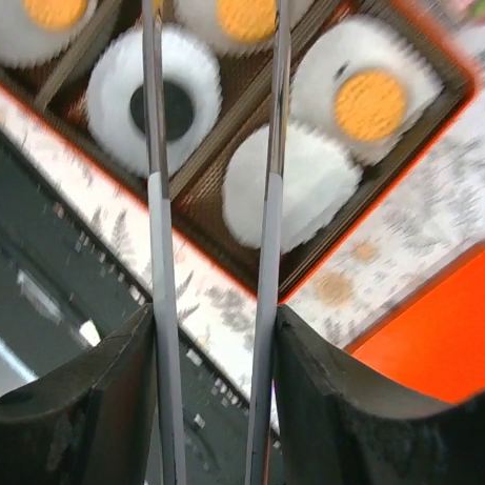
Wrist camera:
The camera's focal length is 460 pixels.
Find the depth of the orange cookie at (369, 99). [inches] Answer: Approx. 12.5 inches
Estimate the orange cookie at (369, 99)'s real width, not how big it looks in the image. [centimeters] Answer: Approx. 5.0 centimeters
